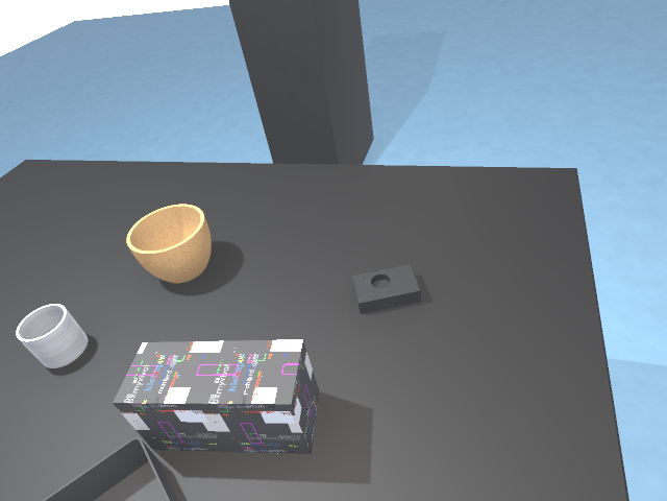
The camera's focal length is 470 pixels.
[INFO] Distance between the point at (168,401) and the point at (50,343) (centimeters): 21 cm
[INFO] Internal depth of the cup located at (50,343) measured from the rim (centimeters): 4 cm
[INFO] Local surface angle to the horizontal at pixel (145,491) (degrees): 0°
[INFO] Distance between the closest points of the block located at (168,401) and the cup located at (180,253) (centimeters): 14 cm
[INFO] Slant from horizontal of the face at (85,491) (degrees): 90°
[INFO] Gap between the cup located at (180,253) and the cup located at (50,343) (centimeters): 9 cm
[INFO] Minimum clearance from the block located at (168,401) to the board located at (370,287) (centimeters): 10 cm
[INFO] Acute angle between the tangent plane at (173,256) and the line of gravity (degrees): 2°
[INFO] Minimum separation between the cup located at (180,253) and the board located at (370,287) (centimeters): 18 cm
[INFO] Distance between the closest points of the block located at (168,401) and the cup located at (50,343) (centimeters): 14 cm
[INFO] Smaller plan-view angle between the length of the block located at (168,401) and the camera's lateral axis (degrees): 6°
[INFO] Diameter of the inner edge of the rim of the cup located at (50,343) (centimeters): 5 cm
